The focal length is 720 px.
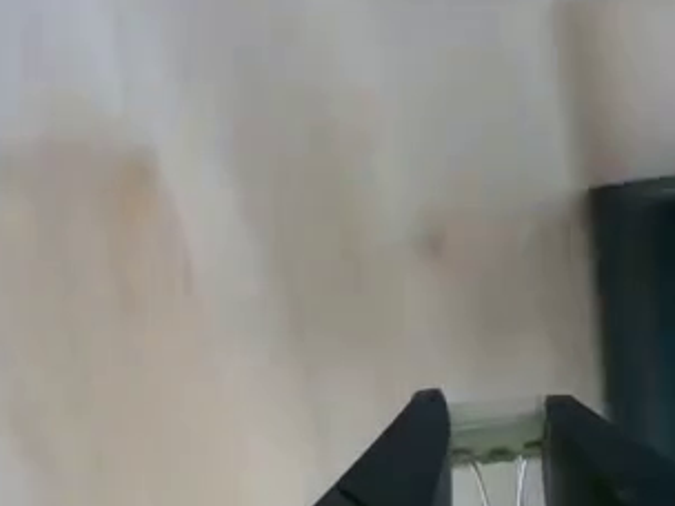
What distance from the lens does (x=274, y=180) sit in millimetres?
161

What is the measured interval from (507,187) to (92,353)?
0.099 meters

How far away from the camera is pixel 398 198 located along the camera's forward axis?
0.526 ft

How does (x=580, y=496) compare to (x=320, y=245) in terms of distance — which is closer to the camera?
(x=580, y=496)

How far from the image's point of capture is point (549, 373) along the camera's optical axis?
164 millimetres

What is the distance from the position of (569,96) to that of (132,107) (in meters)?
0.093

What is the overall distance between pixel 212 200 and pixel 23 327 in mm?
50

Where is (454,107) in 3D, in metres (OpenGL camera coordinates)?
(0.026, 0.031, -0.157)

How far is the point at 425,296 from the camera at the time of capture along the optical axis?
16.3 centimetres

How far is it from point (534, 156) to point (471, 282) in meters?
0.031

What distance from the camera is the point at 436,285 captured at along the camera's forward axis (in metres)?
0.162

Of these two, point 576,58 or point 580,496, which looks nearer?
point 580,496

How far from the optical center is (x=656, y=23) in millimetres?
153

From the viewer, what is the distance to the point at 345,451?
168mm

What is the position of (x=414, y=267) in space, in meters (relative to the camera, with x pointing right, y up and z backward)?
(0.018, -0.003, -0.162)

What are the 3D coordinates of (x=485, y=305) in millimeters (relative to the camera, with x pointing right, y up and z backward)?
(34, -12, -162)

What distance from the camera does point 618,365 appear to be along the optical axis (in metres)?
0.159

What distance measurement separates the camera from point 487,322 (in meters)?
0.163

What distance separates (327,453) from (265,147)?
7.1 cm

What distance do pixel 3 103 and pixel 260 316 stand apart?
0.068 meters

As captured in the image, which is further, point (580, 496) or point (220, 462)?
point (220, 462)
